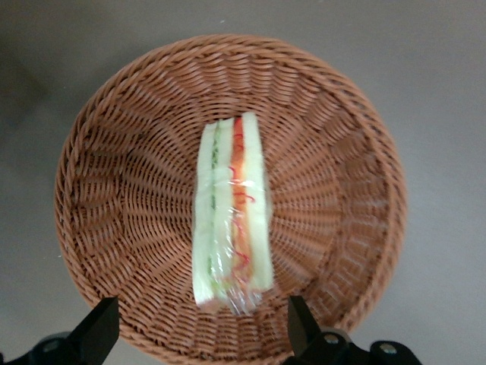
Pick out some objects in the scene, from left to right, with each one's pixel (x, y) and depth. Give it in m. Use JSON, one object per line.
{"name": "brown wicker basket", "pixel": [124, 185], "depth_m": 0.282}
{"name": "wrapped sandwich", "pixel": [232, 267], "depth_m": 0.191}

